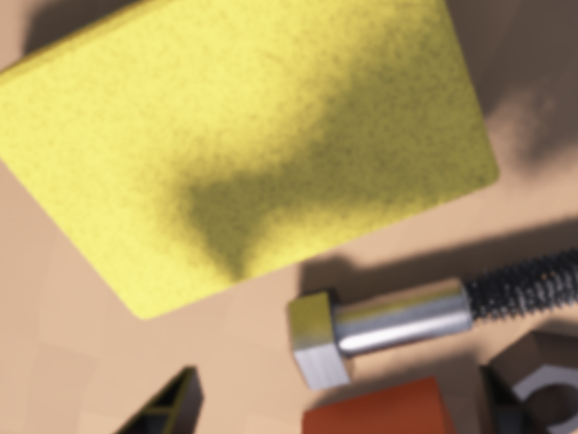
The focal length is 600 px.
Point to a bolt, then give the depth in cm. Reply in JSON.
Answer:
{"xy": [459, 304], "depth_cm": 18.5}

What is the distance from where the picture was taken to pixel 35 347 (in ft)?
0.779

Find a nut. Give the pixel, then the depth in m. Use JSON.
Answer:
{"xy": [550, 365], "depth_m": 0.199}

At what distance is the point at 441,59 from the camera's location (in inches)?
5.43

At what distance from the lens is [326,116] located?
147 mm

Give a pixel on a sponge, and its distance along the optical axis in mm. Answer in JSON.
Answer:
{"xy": [249, 107], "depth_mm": 148}

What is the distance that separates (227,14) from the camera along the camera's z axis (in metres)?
0.138

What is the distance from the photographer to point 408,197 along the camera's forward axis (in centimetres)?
15.6

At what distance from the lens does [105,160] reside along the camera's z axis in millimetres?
158
